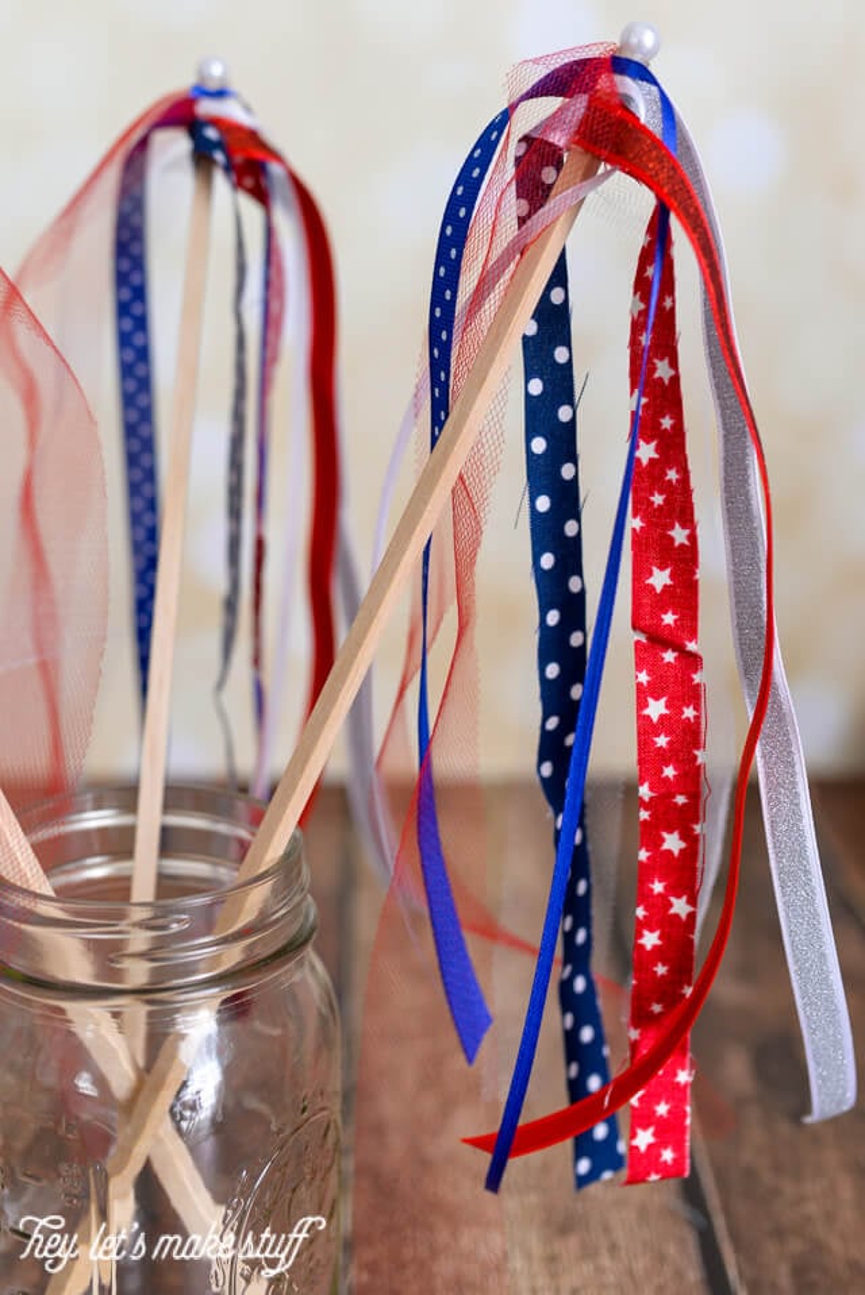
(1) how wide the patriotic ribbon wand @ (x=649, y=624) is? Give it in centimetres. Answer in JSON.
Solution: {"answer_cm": 8.0}
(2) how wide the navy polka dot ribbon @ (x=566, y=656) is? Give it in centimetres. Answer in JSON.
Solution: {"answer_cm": 0.9}
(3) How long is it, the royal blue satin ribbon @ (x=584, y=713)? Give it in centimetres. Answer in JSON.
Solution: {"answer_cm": 24.5}
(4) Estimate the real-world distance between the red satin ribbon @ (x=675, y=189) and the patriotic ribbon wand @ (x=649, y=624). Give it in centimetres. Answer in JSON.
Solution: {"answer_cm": 9.5}
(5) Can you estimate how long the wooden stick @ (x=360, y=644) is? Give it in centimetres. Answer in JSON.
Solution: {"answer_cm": 26.2}
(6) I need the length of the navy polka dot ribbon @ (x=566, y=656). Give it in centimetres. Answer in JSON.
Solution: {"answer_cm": 23.9}
